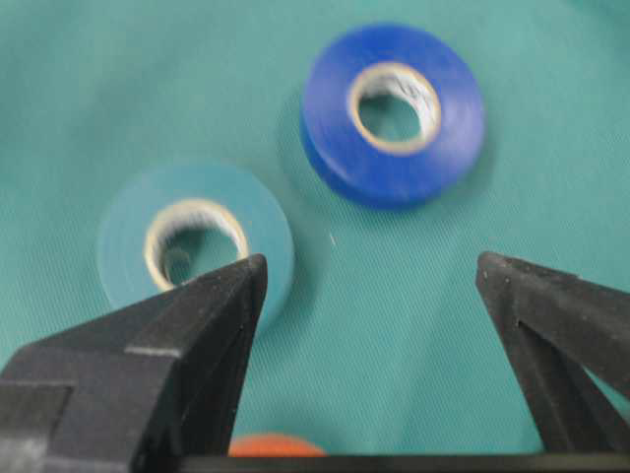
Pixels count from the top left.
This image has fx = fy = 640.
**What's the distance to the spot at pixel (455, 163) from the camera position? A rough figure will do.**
25 cm

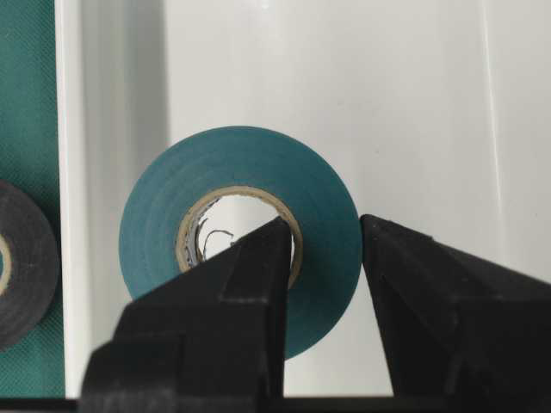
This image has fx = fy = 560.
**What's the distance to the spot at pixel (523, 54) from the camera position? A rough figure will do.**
27 cm

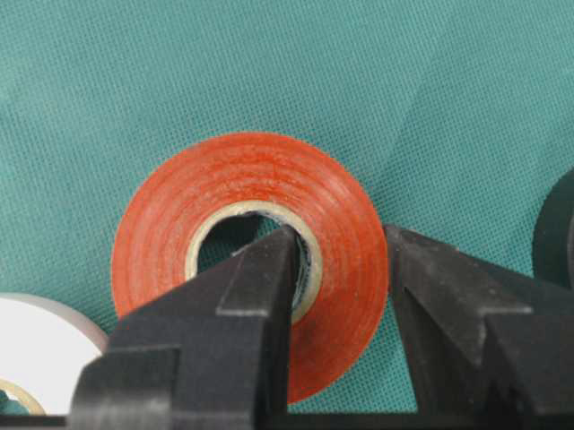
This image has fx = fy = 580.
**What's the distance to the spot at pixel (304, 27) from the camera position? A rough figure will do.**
18 cm

